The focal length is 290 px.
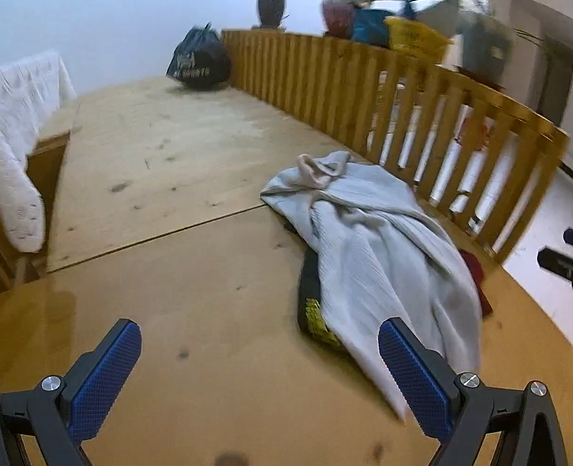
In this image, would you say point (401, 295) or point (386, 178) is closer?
point (401, 295)

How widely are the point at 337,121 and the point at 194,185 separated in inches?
16.57

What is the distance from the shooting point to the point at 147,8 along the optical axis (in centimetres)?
101.9

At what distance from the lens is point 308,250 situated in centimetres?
39.0

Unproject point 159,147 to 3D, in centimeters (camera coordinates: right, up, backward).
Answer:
(-29.9, 20.6, -62.3)

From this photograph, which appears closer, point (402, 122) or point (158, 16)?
point (402, 122)

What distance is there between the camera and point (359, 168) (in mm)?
545

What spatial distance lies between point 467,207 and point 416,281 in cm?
28.8

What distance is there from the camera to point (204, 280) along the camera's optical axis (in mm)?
347

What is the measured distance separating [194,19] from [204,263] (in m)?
1.50

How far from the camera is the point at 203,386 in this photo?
24.7 cm

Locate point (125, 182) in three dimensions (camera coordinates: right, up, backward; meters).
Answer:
(-0.314, 0.100, -0.499)

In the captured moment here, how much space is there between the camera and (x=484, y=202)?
1.455 ft

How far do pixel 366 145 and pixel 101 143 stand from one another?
69.0 cm

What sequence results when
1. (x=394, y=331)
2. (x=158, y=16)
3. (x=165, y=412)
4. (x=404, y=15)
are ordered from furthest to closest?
(x=158, y=16) → (x=404, y=15) → (x=165, y=412) → (x=394, y=331)

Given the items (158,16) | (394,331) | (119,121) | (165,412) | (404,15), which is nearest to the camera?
(394,331)

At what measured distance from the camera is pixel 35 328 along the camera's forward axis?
245 millimetres

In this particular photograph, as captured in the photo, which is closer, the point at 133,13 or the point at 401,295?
the point at 401,295

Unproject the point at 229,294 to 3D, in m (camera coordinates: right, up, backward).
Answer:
(-0.067, -0.073, -0.336)

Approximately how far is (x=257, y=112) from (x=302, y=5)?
3.956 ft

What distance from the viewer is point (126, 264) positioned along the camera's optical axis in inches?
13.70

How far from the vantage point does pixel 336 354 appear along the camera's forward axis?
0.29m

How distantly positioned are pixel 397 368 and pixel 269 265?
0.29m
